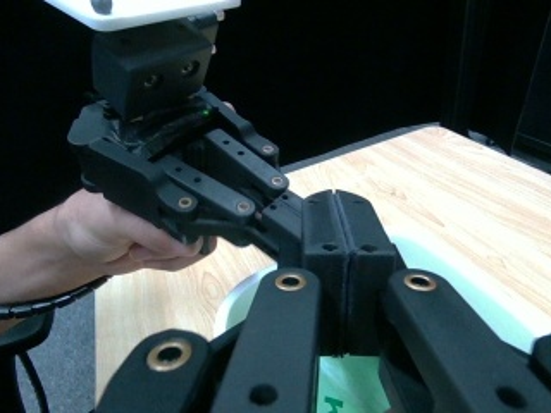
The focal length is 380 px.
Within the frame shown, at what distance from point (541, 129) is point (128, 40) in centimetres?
158.9

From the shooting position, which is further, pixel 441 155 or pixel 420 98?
pixel 420 98

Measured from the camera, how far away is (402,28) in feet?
3.860

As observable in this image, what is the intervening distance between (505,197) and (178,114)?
45.6 cm

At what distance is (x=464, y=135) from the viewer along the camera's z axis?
1493 millimetres

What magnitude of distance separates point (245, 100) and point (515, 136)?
1061 millimetres

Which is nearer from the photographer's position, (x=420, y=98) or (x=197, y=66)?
(x=197, y=66)

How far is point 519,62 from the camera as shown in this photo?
1247mm

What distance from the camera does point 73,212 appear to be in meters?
0.209

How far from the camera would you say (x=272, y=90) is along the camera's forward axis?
106.6cm

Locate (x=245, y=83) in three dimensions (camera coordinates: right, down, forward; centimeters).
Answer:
(-8.0, -33.4, 102.0)

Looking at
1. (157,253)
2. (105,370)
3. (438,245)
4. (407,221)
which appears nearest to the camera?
(157,253)

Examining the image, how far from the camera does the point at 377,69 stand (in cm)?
120.8

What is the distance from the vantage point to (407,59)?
4.080ft

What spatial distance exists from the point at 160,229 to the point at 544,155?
5.298 feet

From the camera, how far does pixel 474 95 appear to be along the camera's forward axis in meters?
1.414

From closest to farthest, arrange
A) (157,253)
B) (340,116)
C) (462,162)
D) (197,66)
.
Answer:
1. (197,66)
2. (157,253)
3. (462,162)
4. (340,116)

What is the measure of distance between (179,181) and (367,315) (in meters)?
0.103

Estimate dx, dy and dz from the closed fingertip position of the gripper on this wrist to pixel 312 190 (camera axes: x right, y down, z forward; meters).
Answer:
(0.041, -0.031, 0.449)

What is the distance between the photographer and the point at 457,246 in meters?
0.412

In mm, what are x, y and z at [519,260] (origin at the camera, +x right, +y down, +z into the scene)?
(259, 58, 381)

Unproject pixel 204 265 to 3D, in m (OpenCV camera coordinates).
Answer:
(-0.085, 0.071, 0.455)

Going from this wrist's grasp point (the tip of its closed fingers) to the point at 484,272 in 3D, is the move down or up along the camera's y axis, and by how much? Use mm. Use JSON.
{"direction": "down", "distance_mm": 62}

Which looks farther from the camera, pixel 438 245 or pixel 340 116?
pixel 340 116

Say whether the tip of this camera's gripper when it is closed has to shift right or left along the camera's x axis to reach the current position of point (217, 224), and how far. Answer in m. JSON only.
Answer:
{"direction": "left", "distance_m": 0.037}

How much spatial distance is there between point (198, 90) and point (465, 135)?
1556 mm

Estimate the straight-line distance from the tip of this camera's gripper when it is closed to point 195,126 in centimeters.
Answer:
9.4
